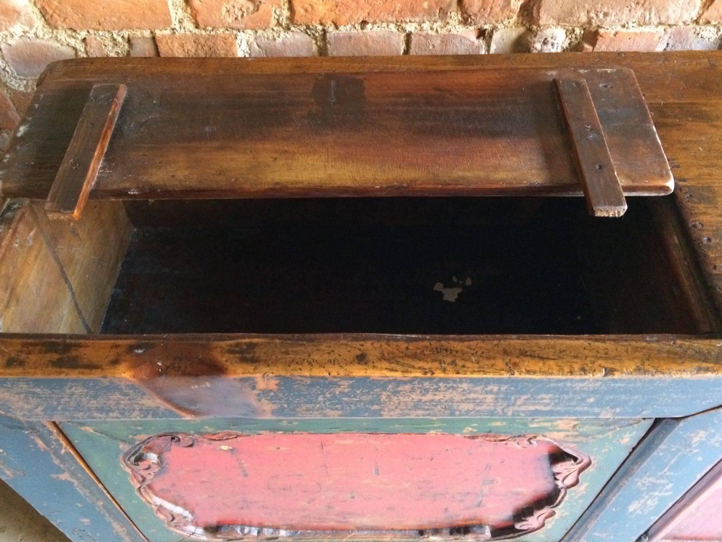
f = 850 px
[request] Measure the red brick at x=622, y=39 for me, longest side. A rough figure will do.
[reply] 0.2m
